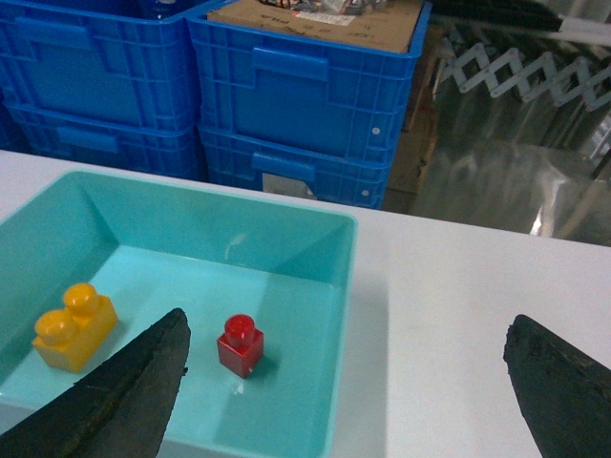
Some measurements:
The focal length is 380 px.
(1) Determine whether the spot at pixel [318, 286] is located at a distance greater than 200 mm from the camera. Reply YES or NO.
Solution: YES.
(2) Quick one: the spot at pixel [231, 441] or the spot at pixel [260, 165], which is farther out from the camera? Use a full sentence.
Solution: Comparing how far the spot at pixel [260, 165] and the spot at pixel [231, 441] are from the camera, the farther is the spot at pixel [260, 165].
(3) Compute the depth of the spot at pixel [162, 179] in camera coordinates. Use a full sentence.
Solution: The range from the camera to the spot at pixel [162, 179] is 578 mm.
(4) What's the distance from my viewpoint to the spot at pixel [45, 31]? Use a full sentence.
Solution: The scene depth at the spot at pixel [45, 31] is 512 mm.
